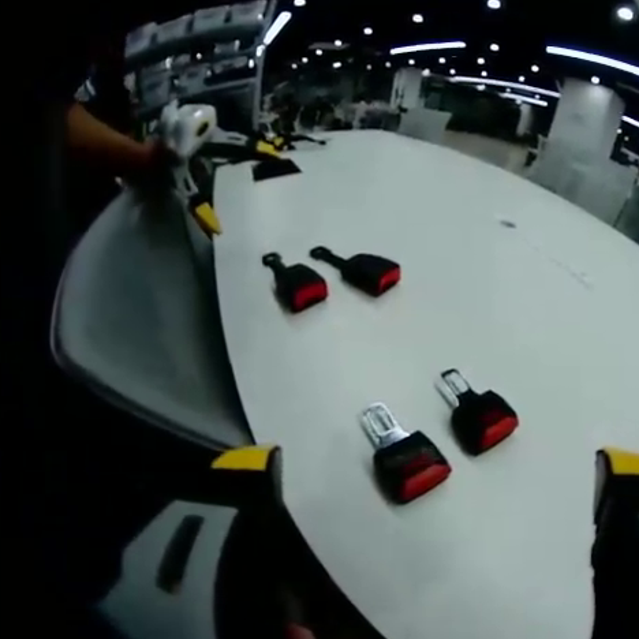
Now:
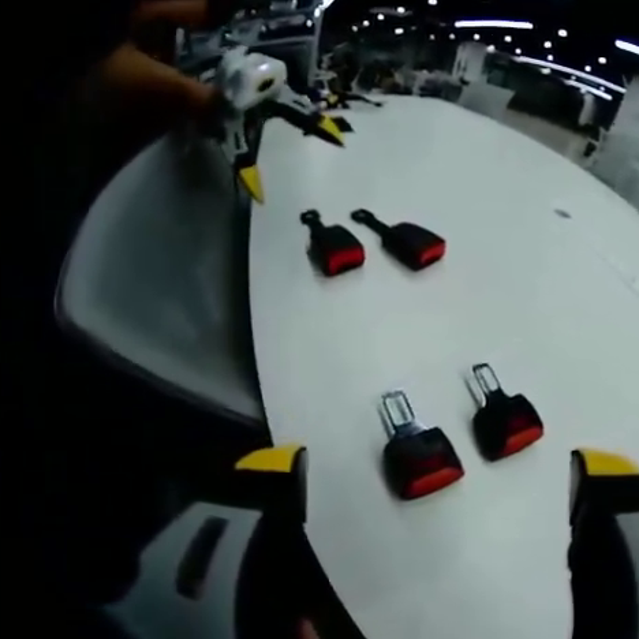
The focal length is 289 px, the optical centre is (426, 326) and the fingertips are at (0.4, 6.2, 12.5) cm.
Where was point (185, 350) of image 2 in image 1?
[173, 387]
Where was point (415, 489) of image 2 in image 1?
[409, 492]
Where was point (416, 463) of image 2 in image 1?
[405, 468]
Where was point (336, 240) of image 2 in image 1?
[299, 278]
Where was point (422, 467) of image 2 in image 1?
[412, 471]
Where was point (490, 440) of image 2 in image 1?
[470, 436]
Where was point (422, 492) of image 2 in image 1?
[415, 494]
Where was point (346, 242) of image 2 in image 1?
[308, 278]
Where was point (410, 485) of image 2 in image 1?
[403, 489]
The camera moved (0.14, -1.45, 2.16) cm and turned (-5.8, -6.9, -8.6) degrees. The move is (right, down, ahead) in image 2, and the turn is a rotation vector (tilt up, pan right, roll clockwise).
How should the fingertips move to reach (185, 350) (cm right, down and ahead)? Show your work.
Match in image 1: (173, 387)
Lens distortion: too large to triangulate
Estimated depth: about 15.5 cm
Right of the camera: about -17.5 cm
Down from the camera: about 1.7 cm
Offset = (right, down, depth) - fingertips = (-17.5, 1.7, 15.5) - (0.4, 6.2, 12.5) = (-17.9, -4.5, 3.0) cm
Would the fingertips close on that exact spot? no
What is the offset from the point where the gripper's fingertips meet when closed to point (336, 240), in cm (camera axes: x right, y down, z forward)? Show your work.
Match in image 1: (299, 278)
Lens distortion: too large to triangulate
Estimated depth: about 30.8 cm
Right of the camera: about -10.2 cm
Down from the camera: about -9.8 cm
Offset = (right, down, depth) - fingertips = (-10.2, -9.8, 30.8) - (0.4, 6.2, 12.5) = (-10.6, -16.0, 18.3) cm
Would the fingertips close on that exact spot? no
